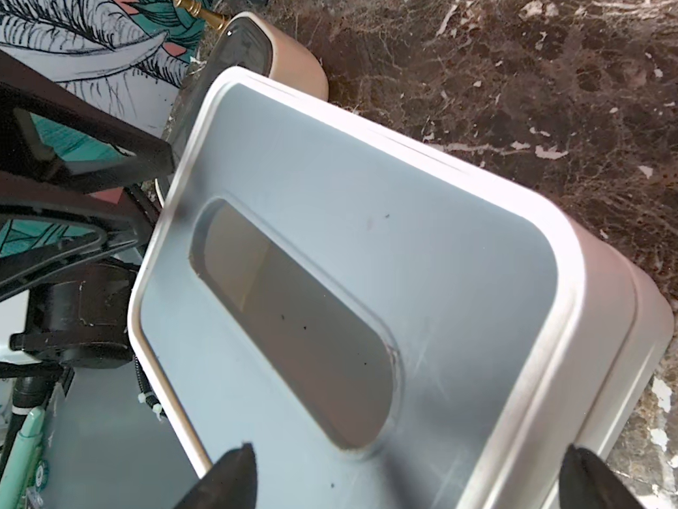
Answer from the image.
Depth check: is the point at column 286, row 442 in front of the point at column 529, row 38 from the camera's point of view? Yep
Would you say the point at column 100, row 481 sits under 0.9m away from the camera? Yep
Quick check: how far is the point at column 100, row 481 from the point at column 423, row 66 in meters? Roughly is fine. 0.60m
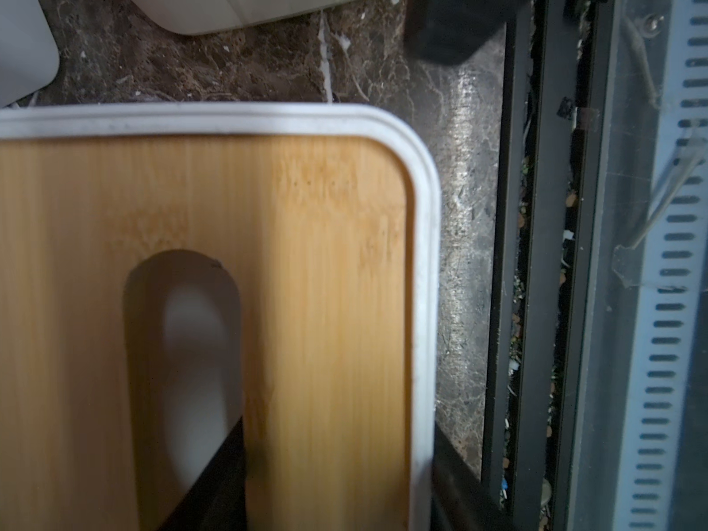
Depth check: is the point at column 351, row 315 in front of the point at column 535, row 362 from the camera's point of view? Yep
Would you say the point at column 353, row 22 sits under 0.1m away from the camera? Nope
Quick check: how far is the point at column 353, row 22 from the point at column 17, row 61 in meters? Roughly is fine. 0.22m
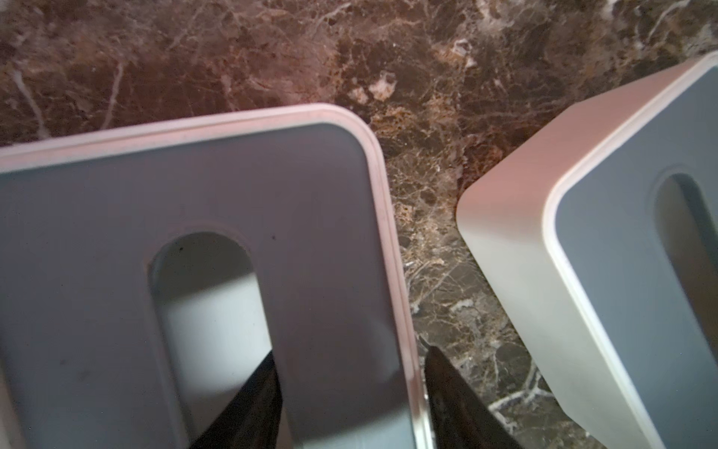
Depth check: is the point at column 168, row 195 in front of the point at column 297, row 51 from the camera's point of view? Yep
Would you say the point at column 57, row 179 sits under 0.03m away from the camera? Nope
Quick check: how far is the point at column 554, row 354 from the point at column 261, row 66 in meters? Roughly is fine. 0.21m
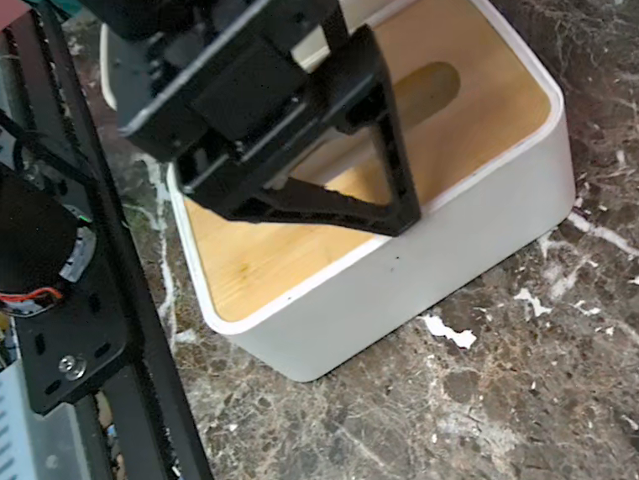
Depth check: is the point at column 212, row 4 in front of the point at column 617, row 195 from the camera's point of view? Yep
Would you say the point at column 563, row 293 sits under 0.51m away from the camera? Yep
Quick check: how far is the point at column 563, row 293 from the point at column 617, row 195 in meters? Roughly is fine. 0.06m
